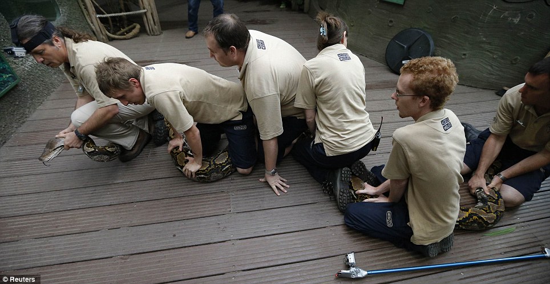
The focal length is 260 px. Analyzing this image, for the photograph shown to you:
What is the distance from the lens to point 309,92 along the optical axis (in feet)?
6.59

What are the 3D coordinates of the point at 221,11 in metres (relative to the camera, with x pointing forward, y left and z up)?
(5.13, 1.05, 2.59)

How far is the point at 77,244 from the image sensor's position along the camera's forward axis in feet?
6.23

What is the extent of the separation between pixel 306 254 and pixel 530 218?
183 centimetres

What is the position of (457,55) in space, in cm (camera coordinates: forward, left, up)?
(367, -258, 122)

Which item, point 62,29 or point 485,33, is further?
point 485,33

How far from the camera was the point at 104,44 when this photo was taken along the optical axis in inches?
89.0

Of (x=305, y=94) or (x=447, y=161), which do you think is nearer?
(x=447, y=161)

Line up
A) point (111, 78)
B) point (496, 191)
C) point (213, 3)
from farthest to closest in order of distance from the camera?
1. point (213, 3)
2. point (496, 191)
3. point (111, 78)

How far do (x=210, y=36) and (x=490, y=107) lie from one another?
352 cm

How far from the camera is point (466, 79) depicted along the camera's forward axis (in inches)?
147

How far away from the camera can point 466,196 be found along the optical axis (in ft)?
7.24

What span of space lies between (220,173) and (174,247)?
0.71 m

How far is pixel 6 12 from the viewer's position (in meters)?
3.16

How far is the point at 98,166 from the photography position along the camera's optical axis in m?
2.52

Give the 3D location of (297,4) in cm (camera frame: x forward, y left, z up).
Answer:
(644, -56, 340)

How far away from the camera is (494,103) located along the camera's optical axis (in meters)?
3.37

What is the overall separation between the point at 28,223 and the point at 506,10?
17.7 feet

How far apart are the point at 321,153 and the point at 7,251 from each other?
2.40 metres

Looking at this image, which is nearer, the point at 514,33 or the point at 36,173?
the point at 36,173

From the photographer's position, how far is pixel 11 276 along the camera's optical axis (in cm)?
172

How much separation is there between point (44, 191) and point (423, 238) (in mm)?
3020

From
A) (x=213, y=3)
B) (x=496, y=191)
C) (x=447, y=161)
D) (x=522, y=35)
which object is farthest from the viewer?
(x=213, y=3)
